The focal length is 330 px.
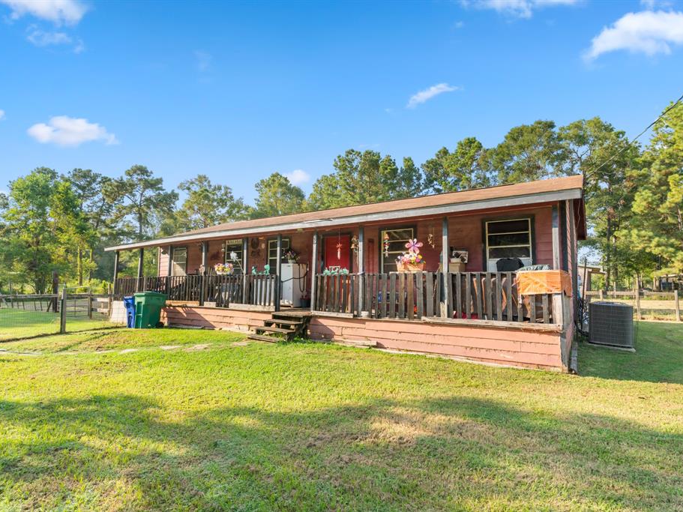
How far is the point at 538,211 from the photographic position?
22.5 feet

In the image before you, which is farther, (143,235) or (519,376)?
(143,235)

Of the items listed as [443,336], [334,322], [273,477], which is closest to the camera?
[273,477]

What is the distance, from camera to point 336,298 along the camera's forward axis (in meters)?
7.10

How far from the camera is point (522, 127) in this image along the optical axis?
29752 mm

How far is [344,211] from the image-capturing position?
10.1 metres

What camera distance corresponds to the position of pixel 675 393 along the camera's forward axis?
4010 mm

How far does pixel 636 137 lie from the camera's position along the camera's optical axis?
28.1 feet

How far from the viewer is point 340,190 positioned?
29.0m

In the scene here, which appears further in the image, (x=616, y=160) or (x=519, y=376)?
(x=616, y=160)

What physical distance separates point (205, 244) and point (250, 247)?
1.47 meters

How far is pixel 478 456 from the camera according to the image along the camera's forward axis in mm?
2459

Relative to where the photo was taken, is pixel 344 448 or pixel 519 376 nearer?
pixel 344 448

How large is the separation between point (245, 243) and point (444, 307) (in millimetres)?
5731

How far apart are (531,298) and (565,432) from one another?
251 centimetres

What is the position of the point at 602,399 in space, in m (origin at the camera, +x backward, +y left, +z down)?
(-3.77, -2.94, 1.62)

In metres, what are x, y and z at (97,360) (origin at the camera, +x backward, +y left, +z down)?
(-5.50, 4.02, 1.72)

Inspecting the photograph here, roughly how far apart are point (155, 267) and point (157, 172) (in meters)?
12.3

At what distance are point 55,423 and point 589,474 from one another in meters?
4.32

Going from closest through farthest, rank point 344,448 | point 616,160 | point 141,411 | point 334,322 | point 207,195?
1. point 344,448
2. point 141,411
3. point 334,322
4. point 616,160
5. point 207,195

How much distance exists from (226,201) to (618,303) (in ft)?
109

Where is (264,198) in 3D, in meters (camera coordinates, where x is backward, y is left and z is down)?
(-34.63, 8.02, -6.00)

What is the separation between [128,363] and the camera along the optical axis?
5296 millimetres
